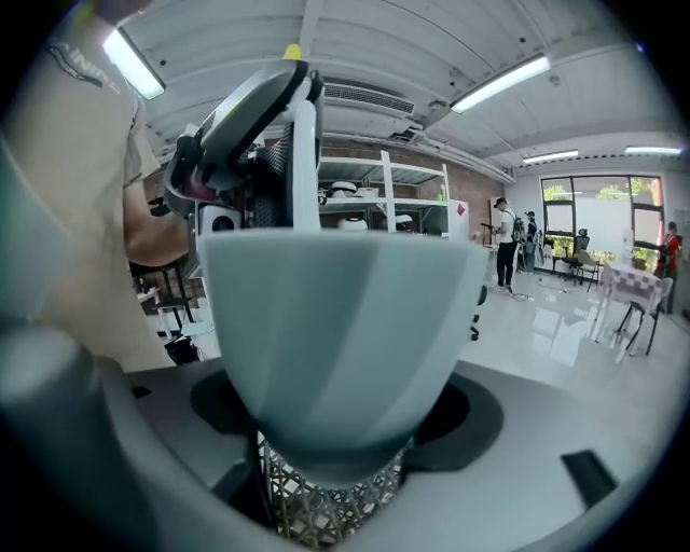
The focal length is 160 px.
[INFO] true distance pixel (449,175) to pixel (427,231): 7 feet.
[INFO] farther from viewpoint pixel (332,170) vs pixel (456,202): Pixel (456,202).
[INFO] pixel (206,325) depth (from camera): 4 feet.
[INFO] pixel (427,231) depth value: 5 feet.
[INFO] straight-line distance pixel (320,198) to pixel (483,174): 15 feet.
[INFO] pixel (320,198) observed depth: 5 feet.
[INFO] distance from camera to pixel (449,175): 9 feet.
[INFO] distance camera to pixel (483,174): 10 feet.
